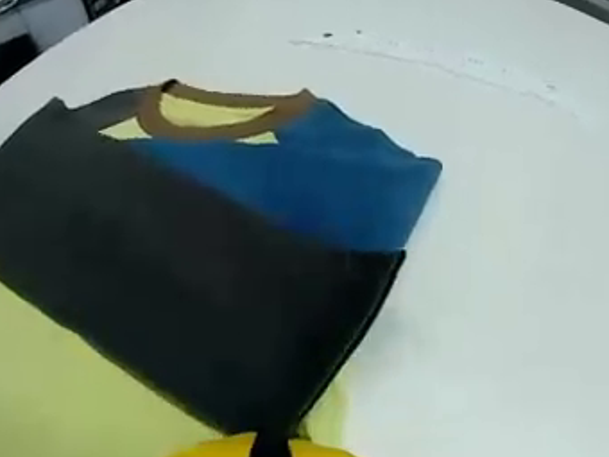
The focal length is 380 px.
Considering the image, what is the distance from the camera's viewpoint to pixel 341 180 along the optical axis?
0.644 feet

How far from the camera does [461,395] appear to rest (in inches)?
5.06

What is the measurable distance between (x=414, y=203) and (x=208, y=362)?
0.121m

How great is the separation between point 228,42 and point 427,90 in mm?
212

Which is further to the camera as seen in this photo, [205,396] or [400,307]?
[400,307]

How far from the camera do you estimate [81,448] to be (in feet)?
0.367

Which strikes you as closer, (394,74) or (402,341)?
(402,341)

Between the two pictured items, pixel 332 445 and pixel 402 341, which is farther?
pixel 402 341

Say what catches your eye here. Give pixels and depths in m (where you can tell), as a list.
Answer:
- white table (600,266)
- T-shirt (188,257): 0.169 m

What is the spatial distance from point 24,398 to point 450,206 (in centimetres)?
23.4

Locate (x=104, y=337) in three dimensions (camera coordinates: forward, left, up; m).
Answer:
(0.144, 0.088, -0.047)

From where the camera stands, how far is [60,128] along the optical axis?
261 mm

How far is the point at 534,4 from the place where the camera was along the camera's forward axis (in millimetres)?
535

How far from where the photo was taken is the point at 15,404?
0.121 m

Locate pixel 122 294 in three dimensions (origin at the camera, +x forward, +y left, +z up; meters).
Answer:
(0.157, 0.083, -0.030)

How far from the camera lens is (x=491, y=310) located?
152mm

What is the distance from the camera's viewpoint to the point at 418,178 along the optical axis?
19.3 centimetres

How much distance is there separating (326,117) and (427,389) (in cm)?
17.5
